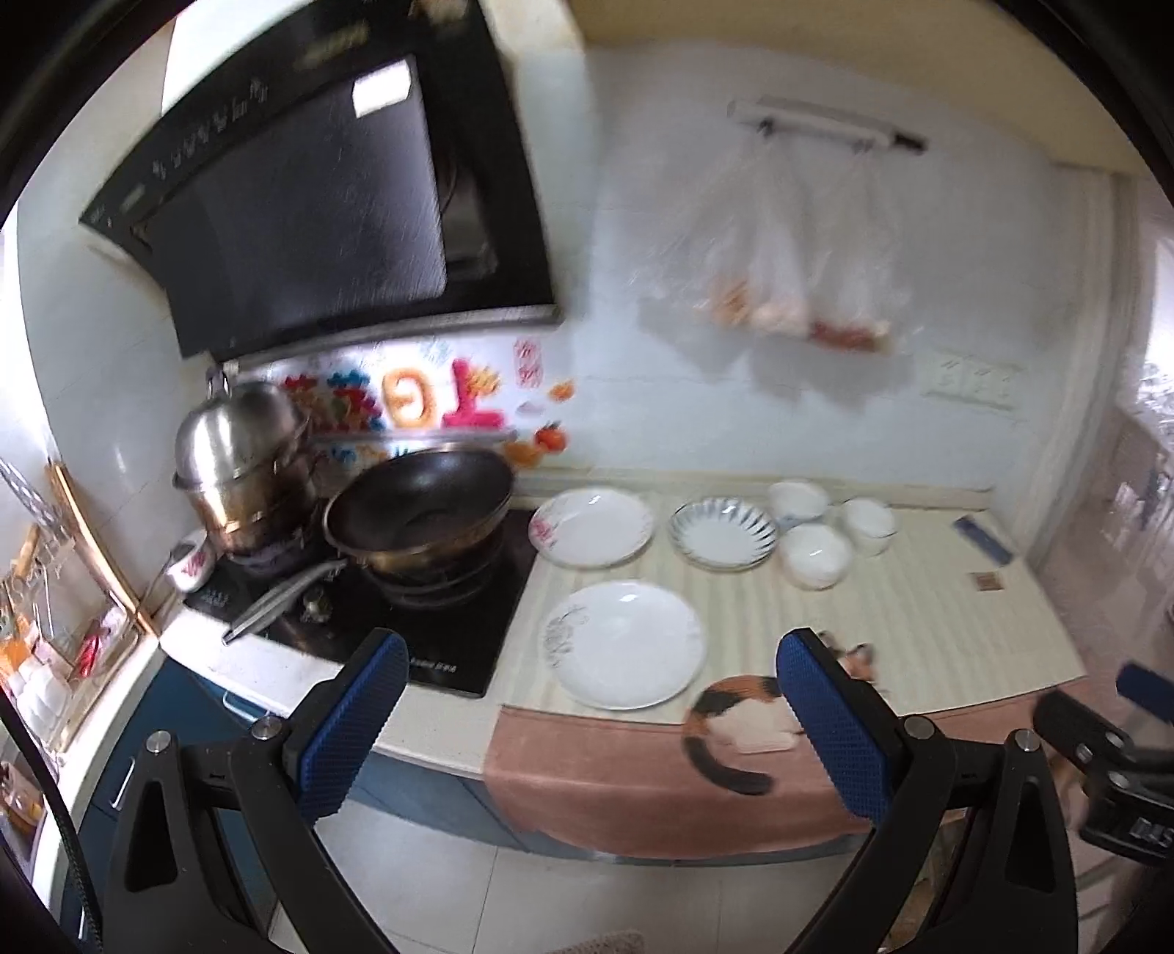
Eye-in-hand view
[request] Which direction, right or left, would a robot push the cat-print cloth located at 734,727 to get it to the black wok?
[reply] left
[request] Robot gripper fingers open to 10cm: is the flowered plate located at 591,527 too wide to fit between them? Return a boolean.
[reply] true
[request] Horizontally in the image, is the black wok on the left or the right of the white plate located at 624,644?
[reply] left
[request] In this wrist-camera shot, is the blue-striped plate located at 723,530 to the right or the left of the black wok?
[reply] right
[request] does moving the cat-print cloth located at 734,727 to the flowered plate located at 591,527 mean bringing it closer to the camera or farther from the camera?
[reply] farther
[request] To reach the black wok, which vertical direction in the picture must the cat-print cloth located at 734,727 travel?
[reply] up
